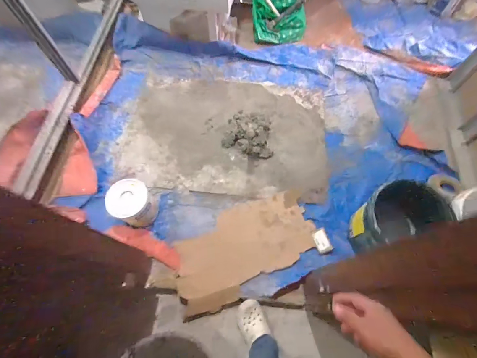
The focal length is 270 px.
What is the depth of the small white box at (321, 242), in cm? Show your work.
Endpoints: (316, 230), (327, 252)
Actual span: about 11.8 cm
Apparent span = sqrt((327 - 316)^2 + (252 - 230)^2) = 25 px
Depth = focal length * actual span / apparent span = 270 * 11.8 / 25 = 127.4 cm
